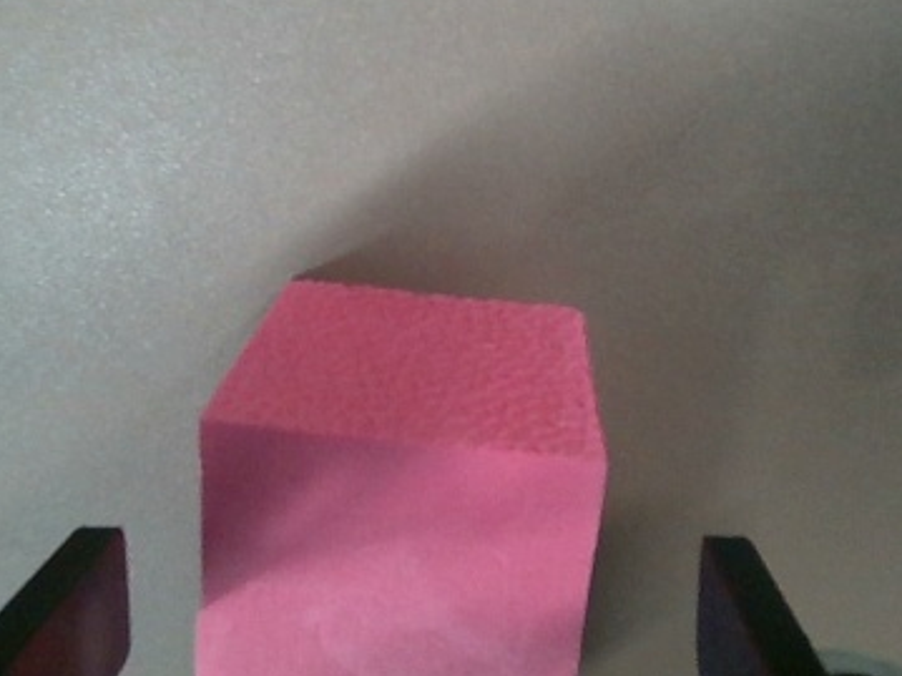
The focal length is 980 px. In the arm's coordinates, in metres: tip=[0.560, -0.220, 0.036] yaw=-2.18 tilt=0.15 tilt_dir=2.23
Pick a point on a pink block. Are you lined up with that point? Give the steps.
Pink block: at (400, 576)
Where the gripper would land: (414, 587)
Gap right in the image ≈ 0.000 m
Gap up in the image ≈ 0.014 m
Image right, in the arm's axes = (cos(yaw), sin(yaw)) = (cos(-2.18), sin(-2.18)) = (-0.572, -0.820)
Image up, in the arm's axes = (-sin(yaw), cos(yaw)) = (0.820, -0.572)
Move = gap right × image right + gap up × image up = 0.000 × (-0.572, -0.820) + 0.014 × (0.820, -0.572) = (0.011, -0.008) m
New position = tip + move = (0.560, -0.220) + (0.011, -0.008) = (0.571, -0.228) m
Distance to move = √(0.011² + (-0.008)²) = 0.014 m
Lined up (within 0.02 m)? 0.014 < 0.02, so yes
